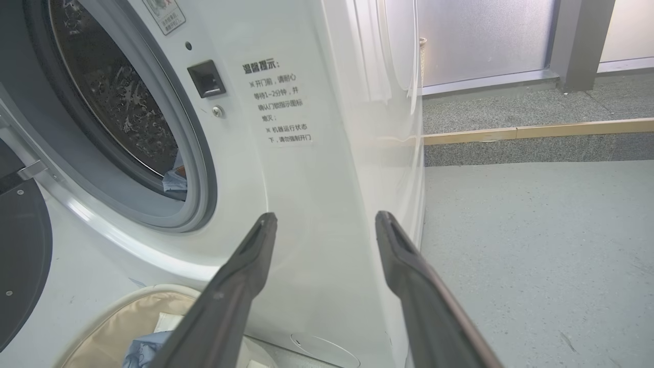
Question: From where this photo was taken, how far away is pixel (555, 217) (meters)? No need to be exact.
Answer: 0.51 m.

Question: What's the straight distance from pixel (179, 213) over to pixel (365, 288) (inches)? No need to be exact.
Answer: 9 in.

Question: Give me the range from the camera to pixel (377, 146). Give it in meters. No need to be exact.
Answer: 0.19 m.

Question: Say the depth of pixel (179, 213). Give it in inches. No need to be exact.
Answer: 12 in.

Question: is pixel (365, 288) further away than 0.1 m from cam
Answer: Yes.

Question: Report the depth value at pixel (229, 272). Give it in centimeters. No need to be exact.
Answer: 8 cm.

